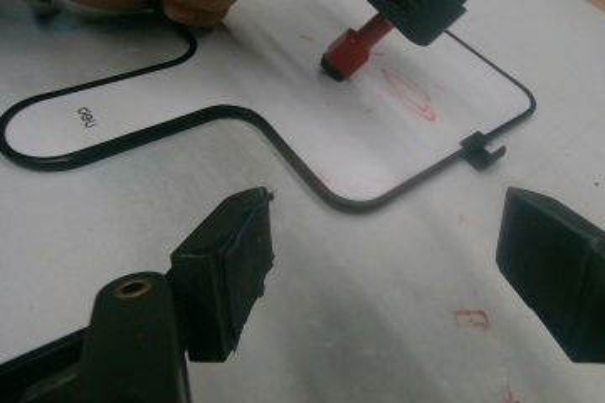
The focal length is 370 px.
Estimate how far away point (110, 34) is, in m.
0.192
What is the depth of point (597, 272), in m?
0.068
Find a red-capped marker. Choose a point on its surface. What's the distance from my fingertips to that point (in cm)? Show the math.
Where the fingertips would meet: pixel (384, 222), depth ≈ 11.2 cm
Red-capped marker: pixel (345, 57), depth ≈ 18.9 cm
Ahead = object depth - fingertip depth = 18.9 - 11.2 = 7.7 cm
Right of the fingertips ≈ -1.4 cm
Down from the fingertips ≈ -8.1 cm
Distance = sqrt(ahead^2 + right^2 + down^2) = sqrt(7.7^2 + (-1.4)^2 + (-8.1)^2) = 11.3 cm
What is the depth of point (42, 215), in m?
0.129
